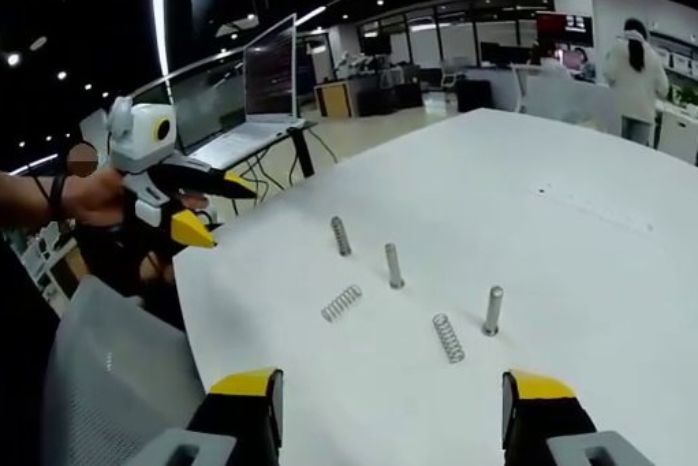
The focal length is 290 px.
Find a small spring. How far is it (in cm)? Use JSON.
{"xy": [346, 298], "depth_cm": 33.8}
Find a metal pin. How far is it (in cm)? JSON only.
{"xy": [495, 298], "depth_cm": 23.6}
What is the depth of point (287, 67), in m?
0.486
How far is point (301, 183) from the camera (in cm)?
66.0
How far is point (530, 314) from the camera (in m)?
0.273
